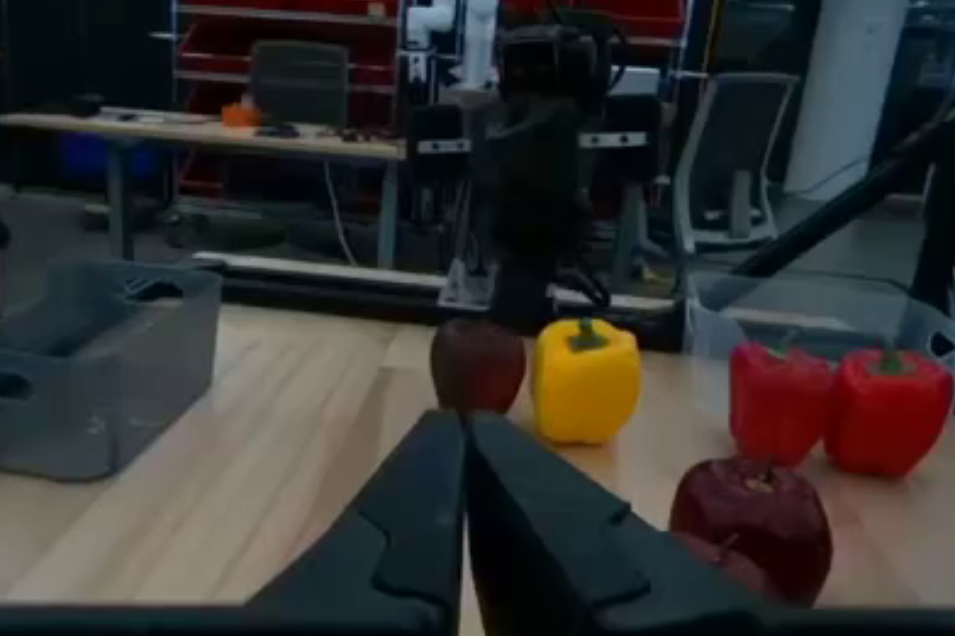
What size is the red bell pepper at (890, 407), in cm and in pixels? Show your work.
Real span ≈ 8.3 cm
Edges: (881, 476), (898, 350)
Span in pixels = √((898 − 881)² + (476 − 350)²) = 127 px
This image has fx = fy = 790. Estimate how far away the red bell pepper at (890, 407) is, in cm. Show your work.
Depth = focal length × real span ÷ span in pixels = 790 × 8.3 ÷ 127 = 51.6 cm
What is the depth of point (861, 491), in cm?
50.8
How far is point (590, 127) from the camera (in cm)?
57.6
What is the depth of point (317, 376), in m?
0.630
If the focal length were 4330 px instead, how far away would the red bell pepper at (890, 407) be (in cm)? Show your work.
Depth = focal length × real span ÷ span in pixels = 4330 × 8.3 ÷ 127 = 283.0 cm
